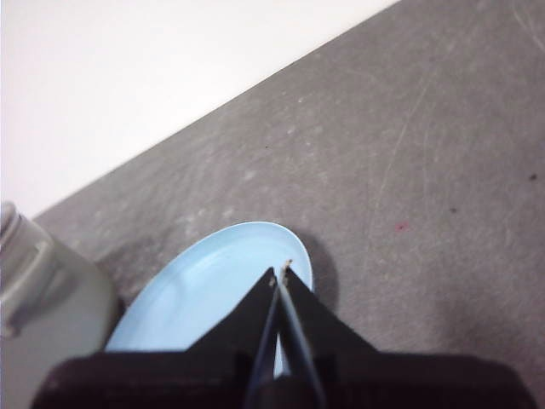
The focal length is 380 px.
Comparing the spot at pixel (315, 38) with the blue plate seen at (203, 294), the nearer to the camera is the blue plate seen at (203, 294).
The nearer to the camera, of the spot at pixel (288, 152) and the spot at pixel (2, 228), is the spot at pixel (2, 228).
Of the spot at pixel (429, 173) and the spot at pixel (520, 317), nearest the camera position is the spot at pixel (520, 317).
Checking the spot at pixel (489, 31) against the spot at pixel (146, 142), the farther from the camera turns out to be the spot at pixel (146, 142).
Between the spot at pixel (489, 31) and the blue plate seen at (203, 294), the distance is 0.406 meters.
